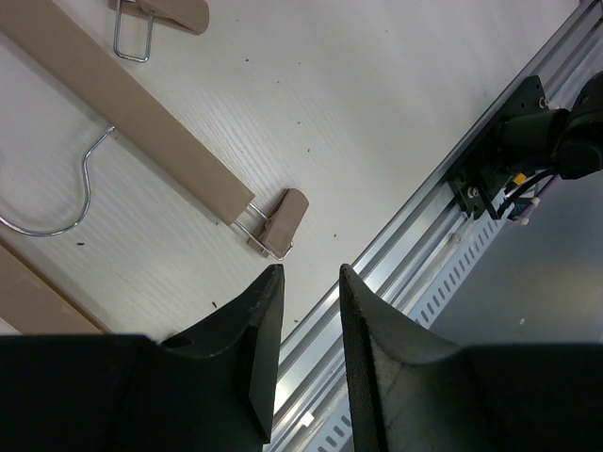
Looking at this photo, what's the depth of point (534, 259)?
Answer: approx. 499 mm
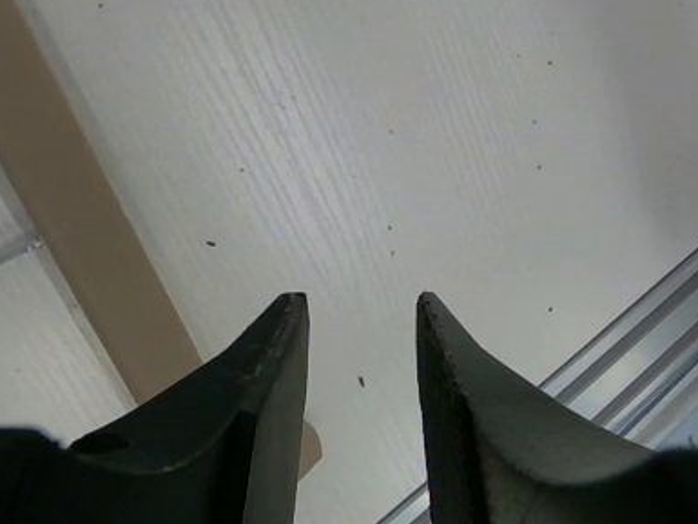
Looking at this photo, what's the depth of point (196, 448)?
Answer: approx. 72 mm
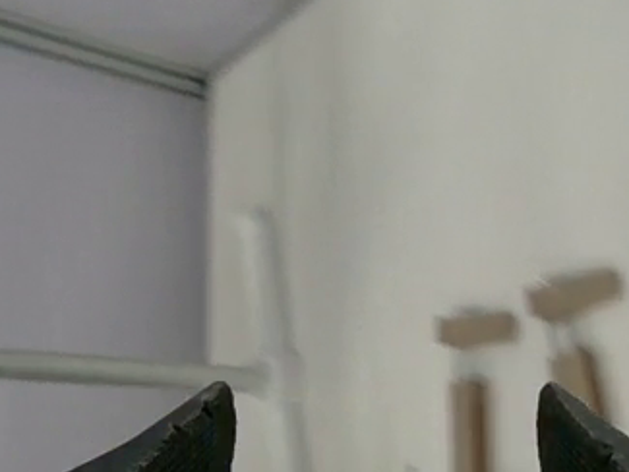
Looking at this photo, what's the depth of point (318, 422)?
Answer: approx. 690 mm
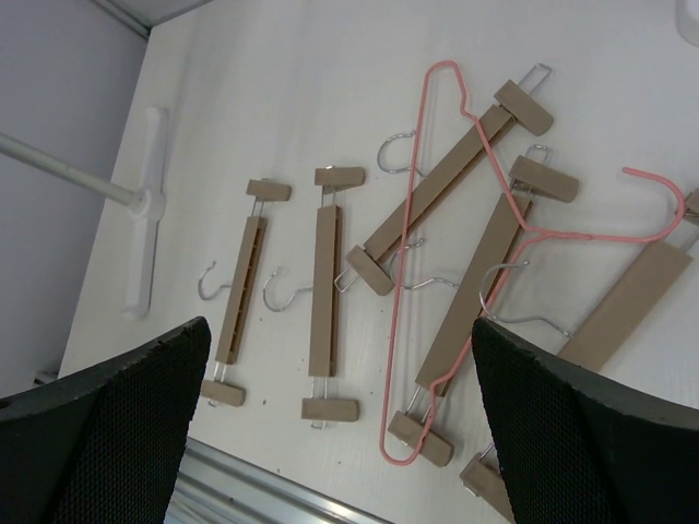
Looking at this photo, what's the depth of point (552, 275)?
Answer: approx. 355 mm
